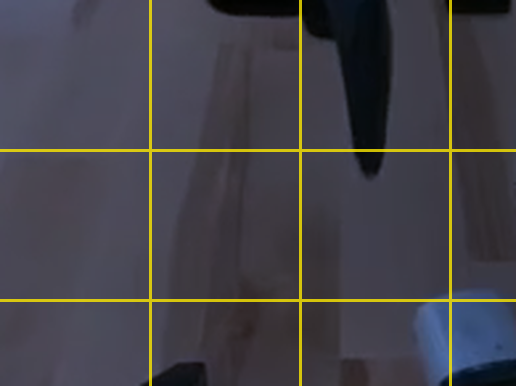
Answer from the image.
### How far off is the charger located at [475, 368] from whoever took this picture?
Around 223 millimeters.

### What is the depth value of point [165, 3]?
426 millimeters or so.

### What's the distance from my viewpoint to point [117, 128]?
The camera is 355 millimeters from point [117, 128].

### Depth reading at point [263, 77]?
Depth: 378 millimeters.

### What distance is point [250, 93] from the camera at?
About 370 millimeters.

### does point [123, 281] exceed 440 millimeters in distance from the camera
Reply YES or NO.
NO

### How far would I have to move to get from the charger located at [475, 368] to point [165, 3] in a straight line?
Best guess: 267 millimeters.

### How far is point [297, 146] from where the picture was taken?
Looks like 342 millimeters.

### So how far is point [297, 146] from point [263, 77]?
Around 49 millimeters.

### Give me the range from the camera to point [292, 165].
Point [292, 165] sits about 334 millimeters away.

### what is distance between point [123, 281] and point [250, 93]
I get 114 millimeters.

